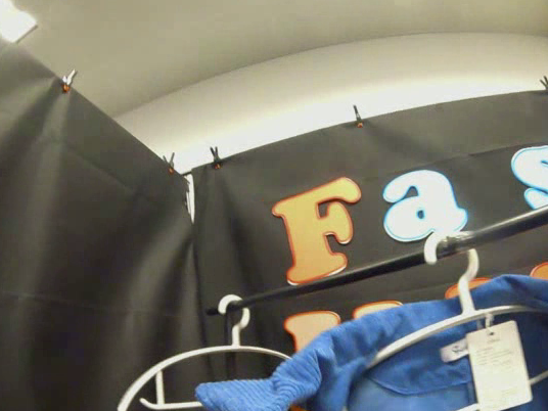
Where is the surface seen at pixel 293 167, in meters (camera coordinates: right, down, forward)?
(0.064, -0.142, 1.053)

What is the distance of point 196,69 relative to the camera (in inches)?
75.65

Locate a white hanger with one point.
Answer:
(440, 326)

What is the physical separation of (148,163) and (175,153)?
0.269 metres

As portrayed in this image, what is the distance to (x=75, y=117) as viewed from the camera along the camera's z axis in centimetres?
71.7

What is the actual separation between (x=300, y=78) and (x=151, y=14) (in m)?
0.944

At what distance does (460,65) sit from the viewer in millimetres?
1406

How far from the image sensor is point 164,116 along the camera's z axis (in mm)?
1856

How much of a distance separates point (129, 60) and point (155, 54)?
167 mm

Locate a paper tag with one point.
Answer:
[498,367]

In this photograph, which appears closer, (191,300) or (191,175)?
(191,300)

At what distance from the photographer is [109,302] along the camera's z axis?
2.084 feet

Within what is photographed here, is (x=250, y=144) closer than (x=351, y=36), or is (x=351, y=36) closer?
(x=250, y=144)

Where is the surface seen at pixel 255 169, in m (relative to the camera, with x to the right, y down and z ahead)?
(-0.064, -0.142, 1.113)

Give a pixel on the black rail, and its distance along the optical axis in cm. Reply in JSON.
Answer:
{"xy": [546, 217], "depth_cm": 21.6}

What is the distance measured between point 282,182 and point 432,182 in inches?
18.13

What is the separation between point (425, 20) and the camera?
1704 mm

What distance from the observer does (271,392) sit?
0.119m

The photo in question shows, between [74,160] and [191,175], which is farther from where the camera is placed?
[191,175]

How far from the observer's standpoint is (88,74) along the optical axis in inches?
65.14
